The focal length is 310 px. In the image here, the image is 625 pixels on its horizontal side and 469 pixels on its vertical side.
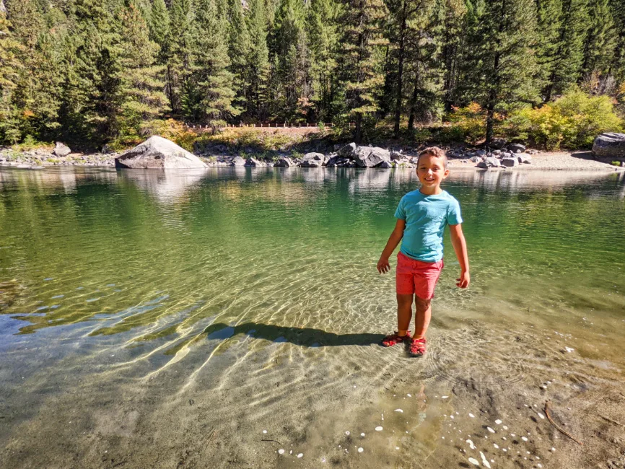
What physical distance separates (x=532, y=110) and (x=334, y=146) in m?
26.9

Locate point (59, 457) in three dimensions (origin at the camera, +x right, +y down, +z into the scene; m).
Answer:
(-1.91, 1.68, 2.36)

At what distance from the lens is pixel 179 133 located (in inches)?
2197

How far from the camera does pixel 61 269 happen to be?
21.0 feet

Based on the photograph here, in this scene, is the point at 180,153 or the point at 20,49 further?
the point at 20,49

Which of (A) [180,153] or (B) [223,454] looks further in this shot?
(A) [180,153]

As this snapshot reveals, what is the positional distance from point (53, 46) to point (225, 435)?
77368 mm

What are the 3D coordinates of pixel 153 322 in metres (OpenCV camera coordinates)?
(-2.23, 1.24, 4.40)

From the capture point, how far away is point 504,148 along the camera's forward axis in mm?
39969

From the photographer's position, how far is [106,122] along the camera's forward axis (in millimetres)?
52469

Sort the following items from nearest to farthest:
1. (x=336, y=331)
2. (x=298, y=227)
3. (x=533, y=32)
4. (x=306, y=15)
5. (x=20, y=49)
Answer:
(x=336, y=331) → (x=298, y=227) → (x=533, y=32) → (x=20, y=49) → (x=306, y=15)

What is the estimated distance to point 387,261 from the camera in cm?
384

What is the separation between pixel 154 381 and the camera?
3.22m

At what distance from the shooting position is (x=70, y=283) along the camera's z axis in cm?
573

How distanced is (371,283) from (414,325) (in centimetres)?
164

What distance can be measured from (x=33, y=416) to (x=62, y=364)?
0.83 meters

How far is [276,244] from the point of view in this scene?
333 inches

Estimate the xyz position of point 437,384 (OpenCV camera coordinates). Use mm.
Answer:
(1254, 1507, 3143)

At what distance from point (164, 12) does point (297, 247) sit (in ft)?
265

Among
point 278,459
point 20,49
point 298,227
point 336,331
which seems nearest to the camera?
point 278,459

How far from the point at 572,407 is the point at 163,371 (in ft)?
13.0

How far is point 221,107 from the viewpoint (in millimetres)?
56906

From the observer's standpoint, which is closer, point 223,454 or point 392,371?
point 223,454
